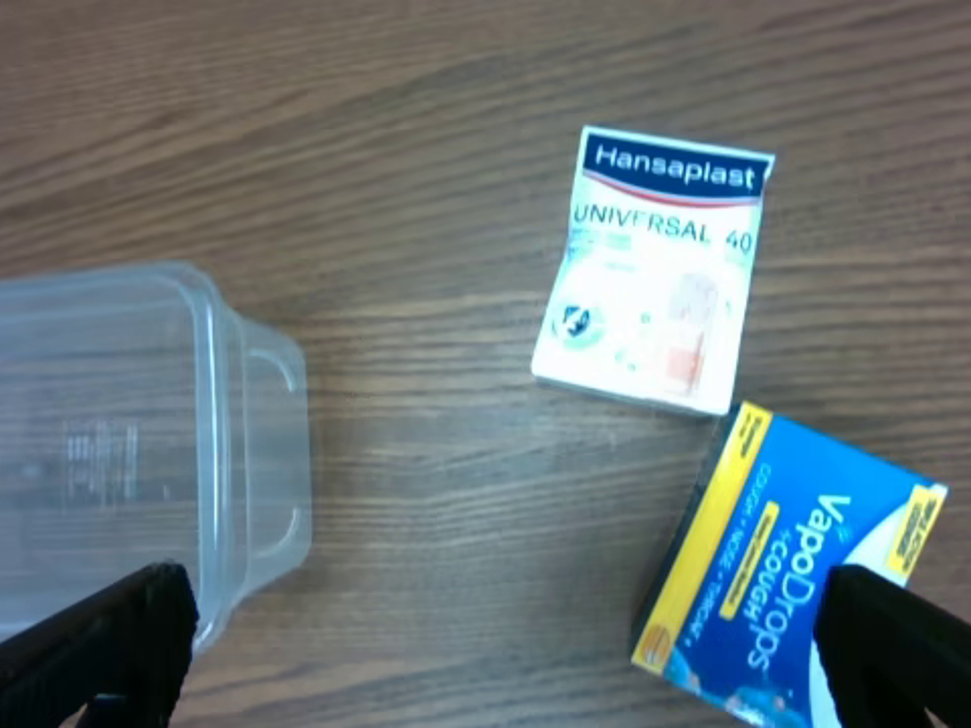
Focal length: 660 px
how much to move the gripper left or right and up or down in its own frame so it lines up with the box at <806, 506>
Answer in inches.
right 4.6 inches and down 3.3 inches
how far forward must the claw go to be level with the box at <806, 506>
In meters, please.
0.133 meters
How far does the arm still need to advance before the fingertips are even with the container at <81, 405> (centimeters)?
21.8 centimeters
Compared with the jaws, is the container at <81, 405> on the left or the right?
left
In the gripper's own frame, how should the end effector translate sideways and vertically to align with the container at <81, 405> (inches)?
left 8.3 inches and down 3.4 inches
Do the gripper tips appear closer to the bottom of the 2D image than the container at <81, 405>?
yes
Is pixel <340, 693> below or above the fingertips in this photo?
below
